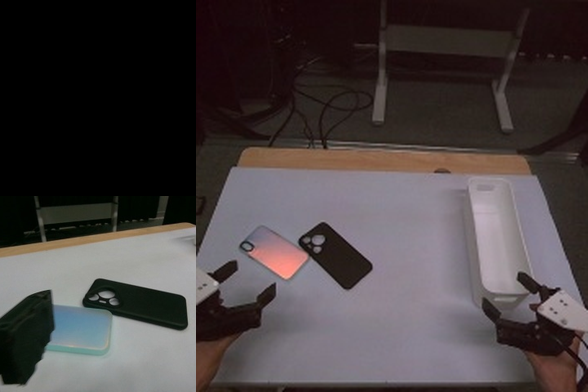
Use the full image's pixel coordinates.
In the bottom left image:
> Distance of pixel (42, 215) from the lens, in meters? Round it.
Somewhere near 1.62 meters.
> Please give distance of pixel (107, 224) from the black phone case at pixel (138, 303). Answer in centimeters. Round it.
Roughly 224 centimeters.
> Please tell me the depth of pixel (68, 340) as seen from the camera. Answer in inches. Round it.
The camera is 9 inches from pixel (68, 340).
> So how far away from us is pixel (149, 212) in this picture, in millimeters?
2489 millimeters.
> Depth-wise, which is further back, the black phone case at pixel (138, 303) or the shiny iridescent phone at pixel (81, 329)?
I'd go with the black phone case.
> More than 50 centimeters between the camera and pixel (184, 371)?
no
